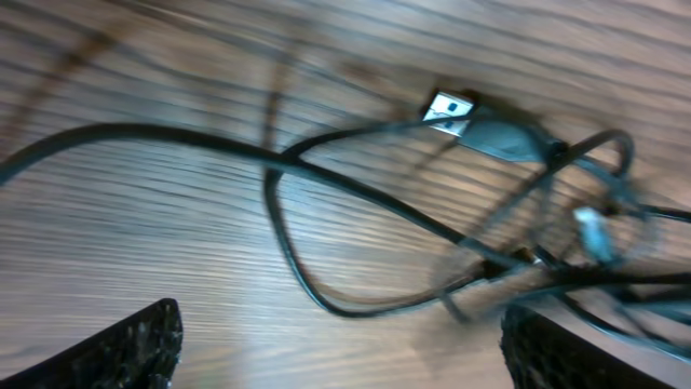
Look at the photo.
(1) Tell me how much farther the gripper must advance to line up with the small connector seen at 449,106.
a. 0.199 m b. 0.045 m c. 0.095 m
Solution: b
(2) Can you confirm the jaws are lined up with the small connector seen at 449,106 to within 0.03 m?
a. No b. Yes
Solution: a
